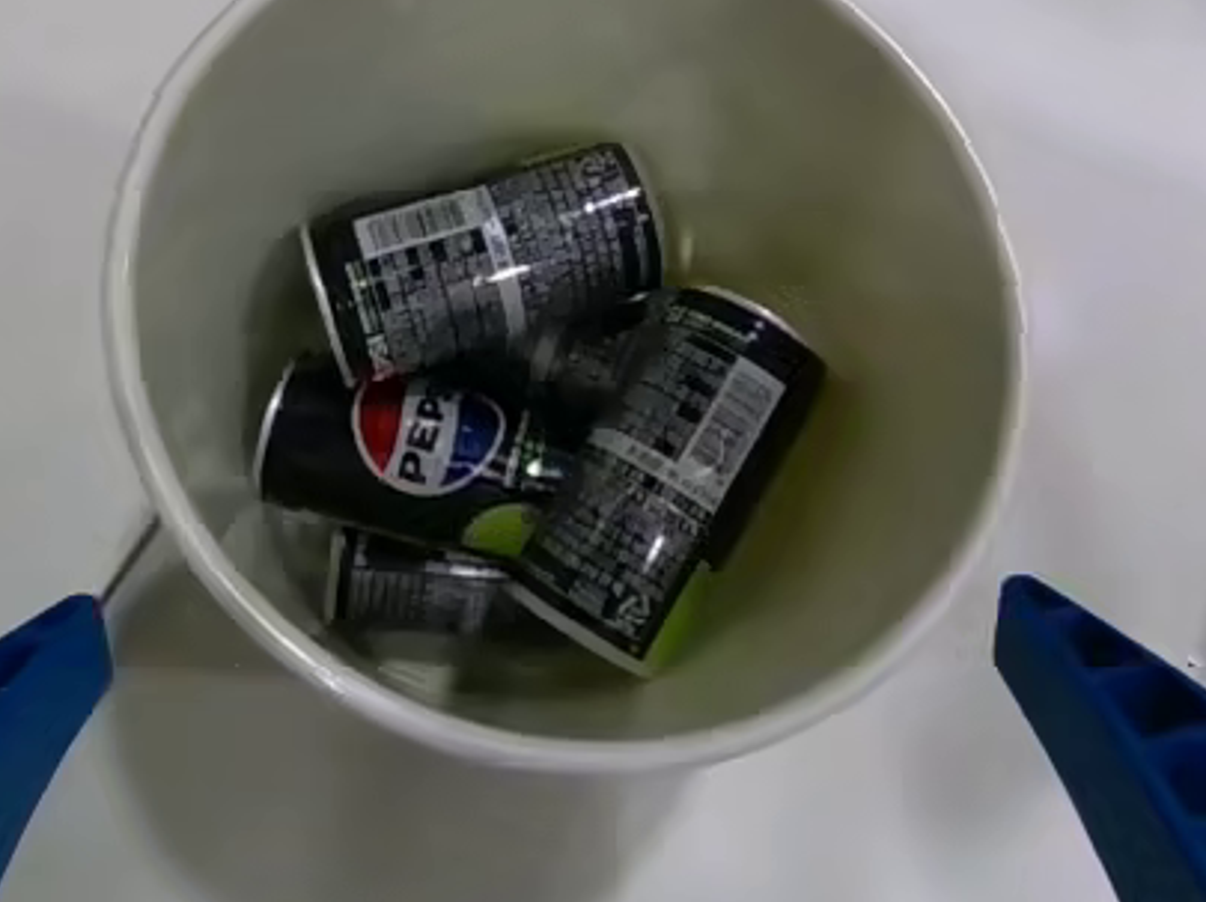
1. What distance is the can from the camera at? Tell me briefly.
Depth: 13.7 inches.
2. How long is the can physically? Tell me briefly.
I make the can about 4.2 inches.
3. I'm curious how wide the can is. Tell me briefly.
Maybe 2.0 inches.
